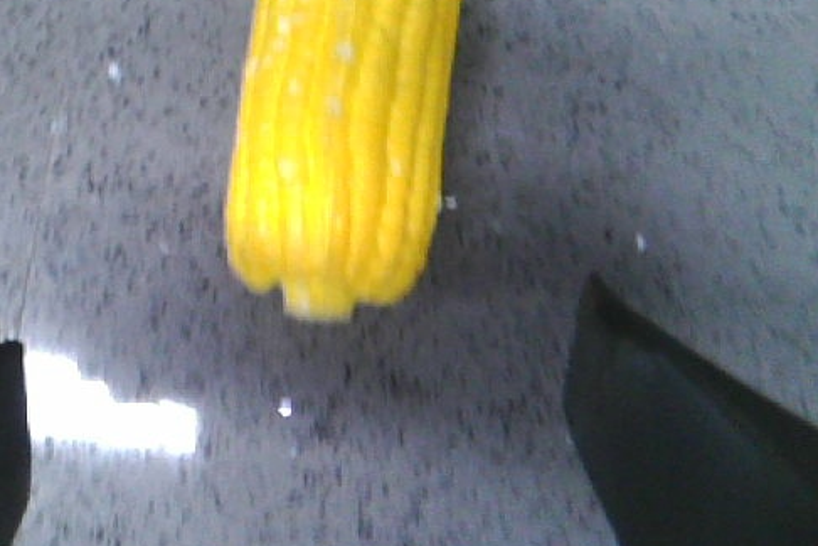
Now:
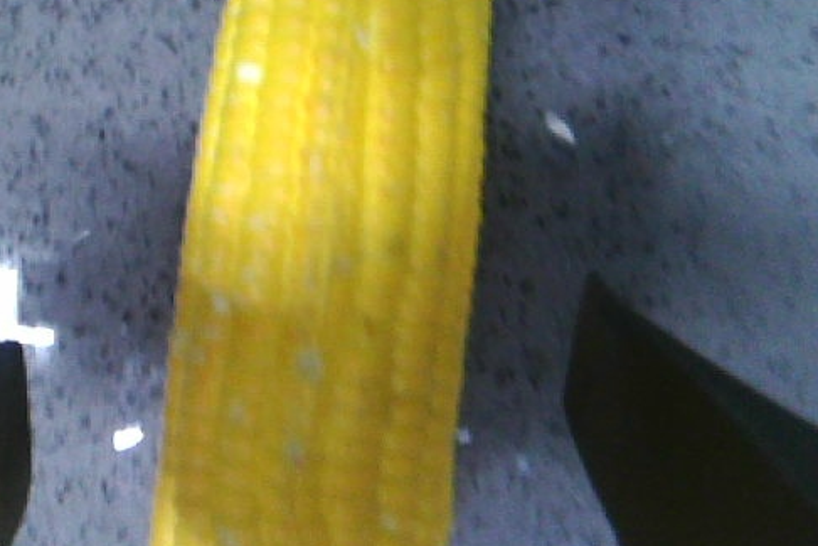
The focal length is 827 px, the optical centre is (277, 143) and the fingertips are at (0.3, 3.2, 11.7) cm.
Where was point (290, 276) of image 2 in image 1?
out of view
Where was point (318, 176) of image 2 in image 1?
out of view
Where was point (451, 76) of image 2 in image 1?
out of view
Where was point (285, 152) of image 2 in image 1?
out of view
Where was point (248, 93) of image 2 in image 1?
out of view
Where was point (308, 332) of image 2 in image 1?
[343, 31]
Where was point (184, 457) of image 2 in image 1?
[254, 132]
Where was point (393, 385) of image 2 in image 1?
[398, 76]
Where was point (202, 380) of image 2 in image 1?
[269, 77]
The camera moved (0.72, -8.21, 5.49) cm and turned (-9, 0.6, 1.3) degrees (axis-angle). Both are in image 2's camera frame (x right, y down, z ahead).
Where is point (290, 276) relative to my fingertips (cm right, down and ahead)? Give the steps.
In image 1: out of view, so can't triangulate
Depth by eye ~ 12.5 cm
Right of the camera = (x - centre x) * depth / focal length = (290 - 277) * 12.5 / 827 = 0.2 cm
Down from the camera = (y - centre y) * depth / focal length = (276 - 143) * 12.5 / 827 = 2.0 cm
Offset = (right, down, depth) - fingertips = (0.2, 2.0, 12.5) - (0.3, 3.2, 11.7) = (-0.1, -1.2, 0.8) cm
Between the fingers? maybe
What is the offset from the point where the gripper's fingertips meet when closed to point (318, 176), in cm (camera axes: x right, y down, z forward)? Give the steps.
In image 1: out of view, so can't triangulate
Depth by eye ~ 12.6 cm
Right of the camera = (x - centre x) * depth / focal length = (318 - 277) * 12.6 / 827 = 0.6 cm
Down from the camera = (y - centre y) * depth / focal length = (176 - 143) * 12.6 / 827 = 0.5 cm
Offset = (right, down, depth) - fingertips = (0.6, 0.5, 12.6) - (0.3, 3.2, 11.7) = (0.3, -2.7, 0.9) cm
Between the fingers? no
